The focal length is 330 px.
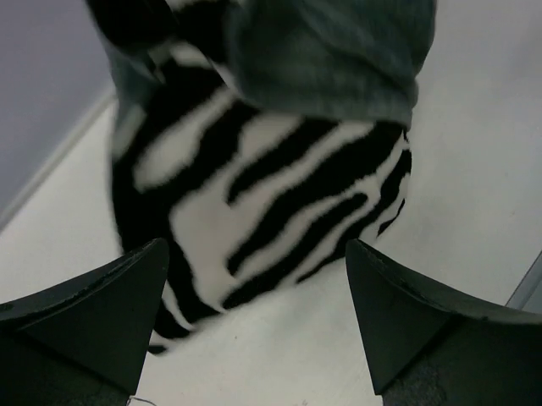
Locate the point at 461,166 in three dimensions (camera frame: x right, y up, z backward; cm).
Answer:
(29.1, 6.2, -50.0)

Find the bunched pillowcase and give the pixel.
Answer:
[255,187]

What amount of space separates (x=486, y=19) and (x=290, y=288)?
1.782ft

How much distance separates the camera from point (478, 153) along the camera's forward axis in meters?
0.501

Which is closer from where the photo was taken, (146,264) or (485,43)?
(146,264)

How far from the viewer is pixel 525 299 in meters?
0.454

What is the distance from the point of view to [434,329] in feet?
0.228

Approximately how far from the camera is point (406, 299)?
0.083 meters

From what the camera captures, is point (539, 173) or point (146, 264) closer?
point (146, 264)

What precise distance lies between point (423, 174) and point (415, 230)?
87 millimetres

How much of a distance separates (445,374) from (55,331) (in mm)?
82

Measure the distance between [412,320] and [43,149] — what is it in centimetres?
67.8

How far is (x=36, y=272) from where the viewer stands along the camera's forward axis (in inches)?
21.67

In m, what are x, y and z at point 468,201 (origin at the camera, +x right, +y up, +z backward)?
(0.295, 0.008, -0.489)

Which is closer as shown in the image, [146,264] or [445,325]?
[445,325]

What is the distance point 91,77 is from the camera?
580 mm

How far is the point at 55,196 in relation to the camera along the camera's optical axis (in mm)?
576

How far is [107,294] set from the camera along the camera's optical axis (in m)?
0.093
